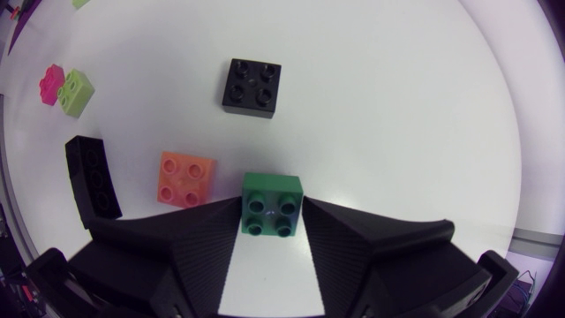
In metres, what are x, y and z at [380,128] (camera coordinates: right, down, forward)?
(0.082, -0.016, 0.142)

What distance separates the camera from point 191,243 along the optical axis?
0.04m

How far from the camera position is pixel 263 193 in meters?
0.10

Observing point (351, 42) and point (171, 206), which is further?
point (351, 42)

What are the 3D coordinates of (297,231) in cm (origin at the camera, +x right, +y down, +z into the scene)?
(1.6, 5.7, 13.0)

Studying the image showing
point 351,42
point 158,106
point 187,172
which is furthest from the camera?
point 351,42

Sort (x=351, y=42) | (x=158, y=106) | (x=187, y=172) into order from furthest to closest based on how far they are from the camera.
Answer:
(x=351, y=42)
(x=158, y=106)
(x=187, y=172)

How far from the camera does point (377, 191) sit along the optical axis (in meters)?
0.14

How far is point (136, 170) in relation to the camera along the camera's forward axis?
0.392ft

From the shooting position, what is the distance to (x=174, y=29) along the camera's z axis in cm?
12.8

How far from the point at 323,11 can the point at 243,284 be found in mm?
231

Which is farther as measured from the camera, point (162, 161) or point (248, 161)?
point (248, 161)

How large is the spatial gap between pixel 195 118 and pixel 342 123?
0.337 feet

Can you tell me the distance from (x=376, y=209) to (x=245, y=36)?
0.17 metres

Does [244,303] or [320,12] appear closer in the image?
[244,303]

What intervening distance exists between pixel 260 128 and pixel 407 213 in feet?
0.47

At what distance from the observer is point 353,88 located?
0.463 feet

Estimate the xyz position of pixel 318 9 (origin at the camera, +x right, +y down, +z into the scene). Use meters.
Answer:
(0.038, -0.123, 0.143)

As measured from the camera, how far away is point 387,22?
152 millimetres

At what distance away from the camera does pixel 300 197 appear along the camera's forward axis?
97 millimetres

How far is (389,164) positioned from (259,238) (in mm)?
113

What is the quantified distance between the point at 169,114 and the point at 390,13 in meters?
0.23

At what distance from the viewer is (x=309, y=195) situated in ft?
0.43
